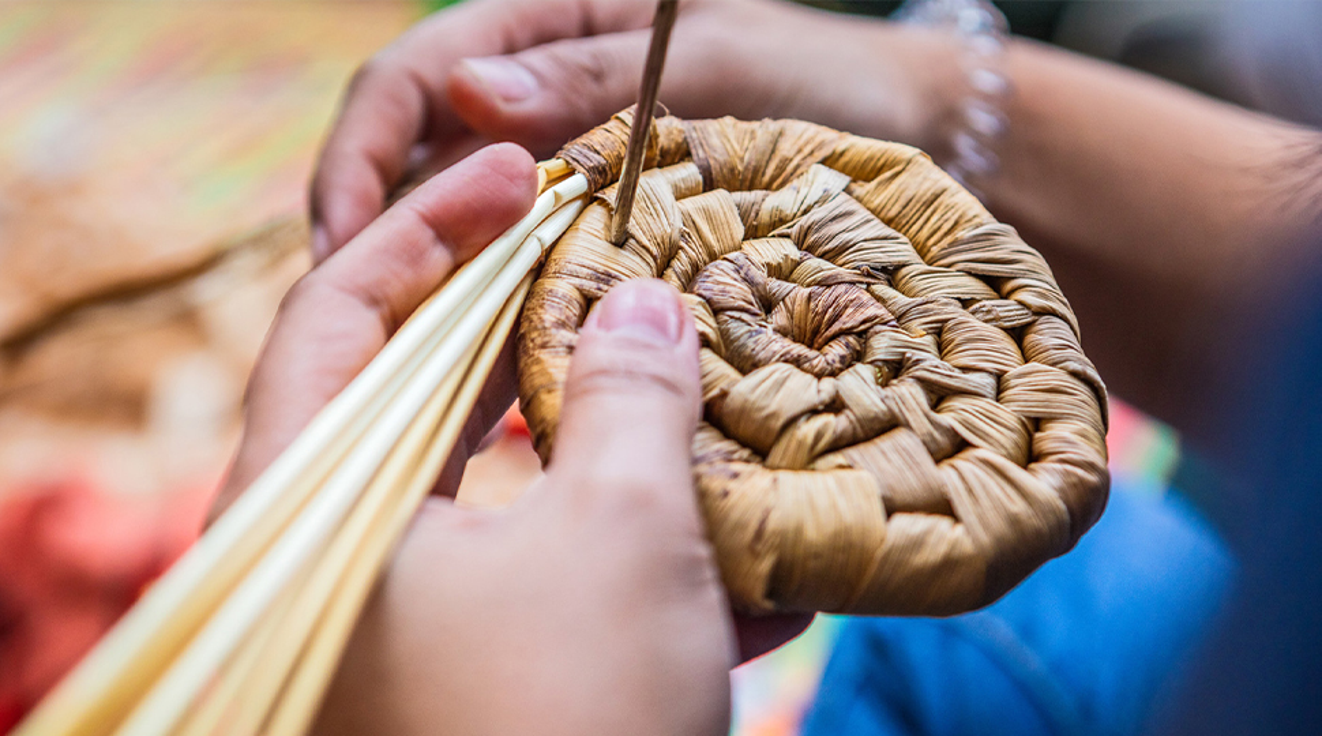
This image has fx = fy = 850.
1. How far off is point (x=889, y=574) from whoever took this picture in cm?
Looks like 12 centimetres.
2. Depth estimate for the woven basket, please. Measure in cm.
Somewhere near 14 centimetres.
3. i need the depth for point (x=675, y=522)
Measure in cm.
I'd estimate 12 centimetres.
